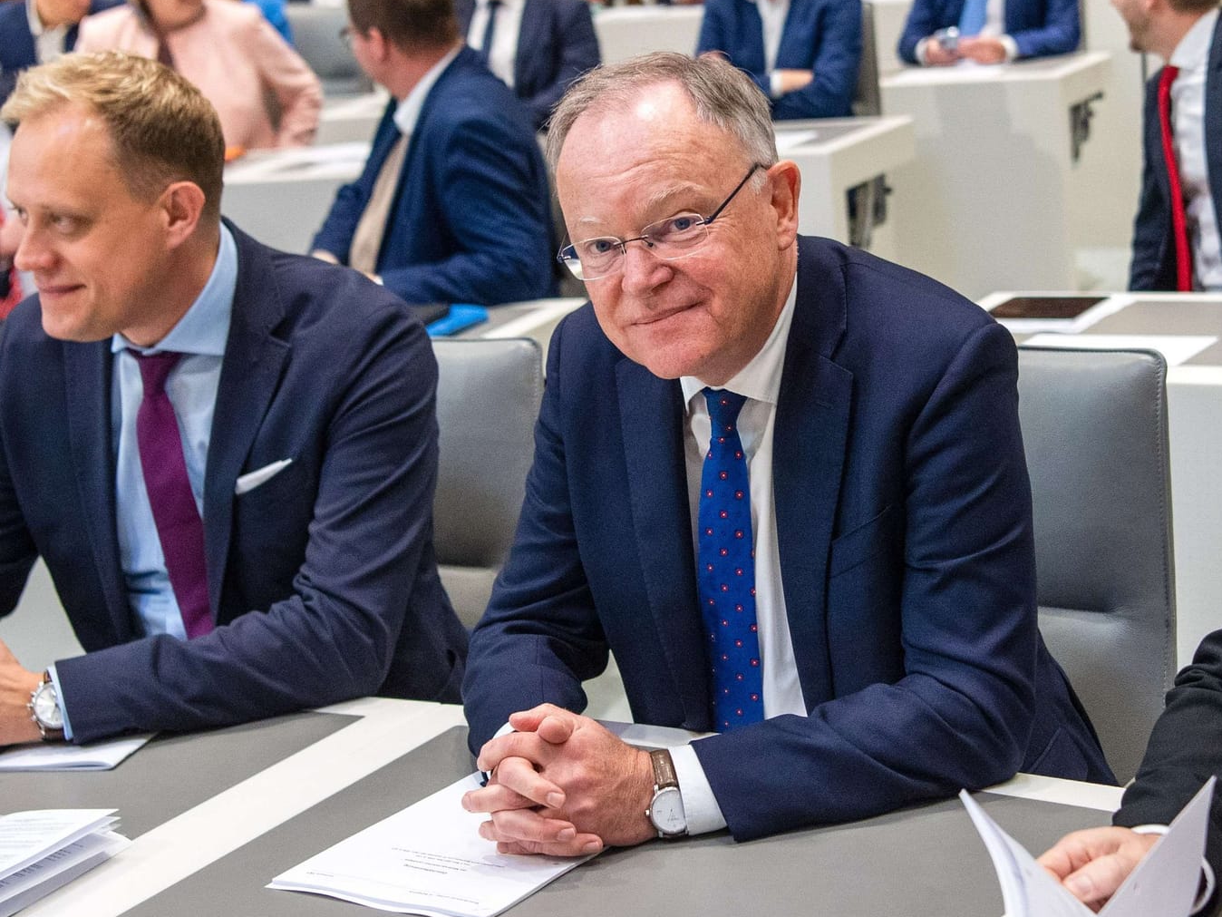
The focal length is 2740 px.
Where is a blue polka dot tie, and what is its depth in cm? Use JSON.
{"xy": [730, 567], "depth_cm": 228.8}
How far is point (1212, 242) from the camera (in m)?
4.224
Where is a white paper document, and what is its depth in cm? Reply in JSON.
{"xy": [427, 864], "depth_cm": 203.1}
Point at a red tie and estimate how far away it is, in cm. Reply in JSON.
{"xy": [1174, 179], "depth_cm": 419.8}
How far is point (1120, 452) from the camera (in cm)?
248.3
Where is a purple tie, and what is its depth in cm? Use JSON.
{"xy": [173, 495], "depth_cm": 260.6}
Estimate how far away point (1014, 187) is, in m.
5.905
